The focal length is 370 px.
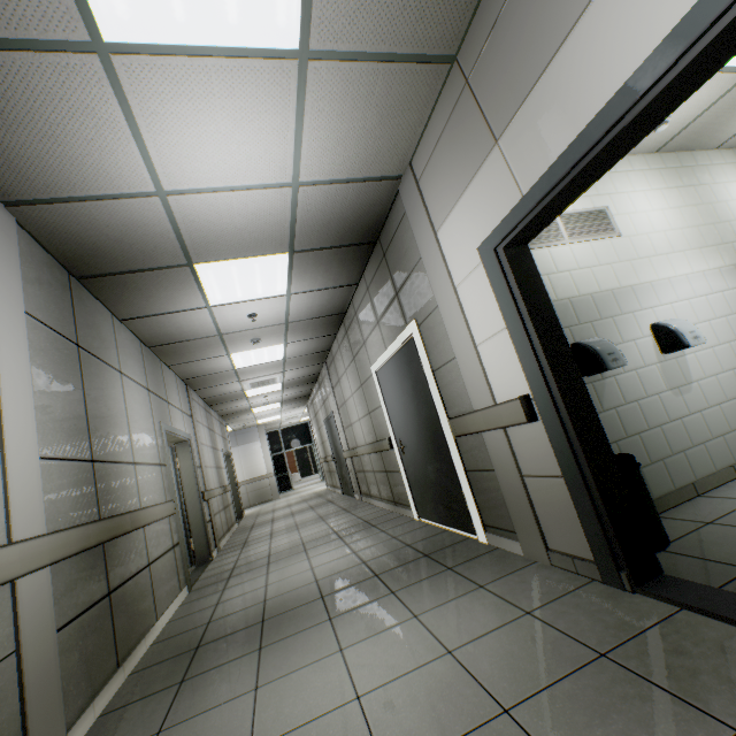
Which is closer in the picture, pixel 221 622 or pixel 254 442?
pixel 221 622

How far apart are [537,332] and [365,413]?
443 cm

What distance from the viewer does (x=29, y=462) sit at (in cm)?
214

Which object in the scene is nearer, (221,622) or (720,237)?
(221,622)

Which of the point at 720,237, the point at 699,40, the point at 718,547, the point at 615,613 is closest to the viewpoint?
the point at 699,40

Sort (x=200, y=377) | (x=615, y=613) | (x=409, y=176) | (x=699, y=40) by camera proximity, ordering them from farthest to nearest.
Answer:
(x=200, y=377)
(x=409, y=176)
(x=615, y=613)
(x=699, y=40)

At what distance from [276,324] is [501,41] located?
4.52 metres

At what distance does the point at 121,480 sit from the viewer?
341 cm

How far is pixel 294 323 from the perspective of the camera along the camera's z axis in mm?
5949

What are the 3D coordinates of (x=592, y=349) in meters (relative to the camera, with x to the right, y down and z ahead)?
(1.79, -0.15, 2.93)

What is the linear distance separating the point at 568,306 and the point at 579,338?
299 mm

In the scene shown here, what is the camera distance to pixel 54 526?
229 centimetres

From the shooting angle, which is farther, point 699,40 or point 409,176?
point 409,176

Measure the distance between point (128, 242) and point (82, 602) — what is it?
106 inches

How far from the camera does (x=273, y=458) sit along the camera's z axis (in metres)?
19.3

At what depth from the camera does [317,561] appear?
14.1ft

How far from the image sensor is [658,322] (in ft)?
10.9

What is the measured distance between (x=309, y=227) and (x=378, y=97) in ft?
4.55

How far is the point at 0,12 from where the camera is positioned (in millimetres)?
1573

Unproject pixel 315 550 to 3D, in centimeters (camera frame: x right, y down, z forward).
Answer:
(-69, 241, 487)

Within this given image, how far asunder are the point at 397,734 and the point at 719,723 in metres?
1.09

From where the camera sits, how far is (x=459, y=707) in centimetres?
151

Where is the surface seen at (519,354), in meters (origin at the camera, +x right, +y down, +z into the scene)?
(0.97, -0.09, 2.37)
